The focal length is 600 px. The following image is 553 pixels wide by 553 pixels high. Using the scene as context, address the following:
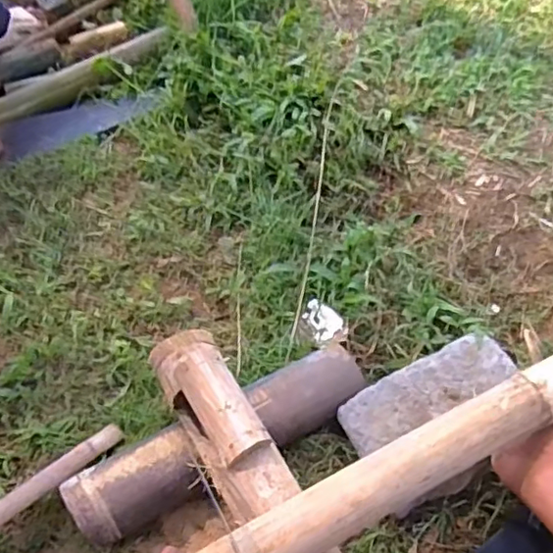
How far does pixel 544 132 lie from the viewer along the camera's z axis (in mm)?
1130

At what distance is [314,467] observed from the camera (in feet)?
2.770

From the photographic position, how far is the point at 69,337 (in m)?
1.033

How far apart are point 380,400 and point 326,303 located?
0.797ft

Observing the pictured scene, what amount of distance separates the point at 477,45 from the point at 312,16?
1.266ft

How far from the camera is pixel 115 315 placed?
1069 mm

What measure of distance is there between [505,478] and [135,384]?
1.883ft

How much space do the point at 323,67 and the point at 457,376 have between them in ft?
2.476

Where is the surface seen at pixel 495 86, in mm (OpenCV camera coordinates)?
(430, -353, 1223)

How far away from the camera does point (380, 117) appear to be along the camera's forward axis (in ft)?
3.910

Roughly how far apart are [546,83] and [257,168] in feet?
1.911

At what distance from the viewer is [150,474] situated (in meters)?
0.764

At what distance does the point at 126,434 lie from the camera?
0.881 meters

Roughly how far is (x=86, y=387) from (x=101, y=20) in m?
1.054

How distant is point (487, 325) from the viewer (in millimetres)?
907

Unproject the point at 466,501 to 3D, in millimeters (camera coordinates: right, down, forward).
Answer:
(262, 312, 771)

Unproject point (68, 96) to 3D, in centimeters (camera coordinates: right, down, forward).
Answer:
(-46.0, -38.1, 145.9)

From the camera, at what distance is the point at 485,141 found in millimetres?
1146
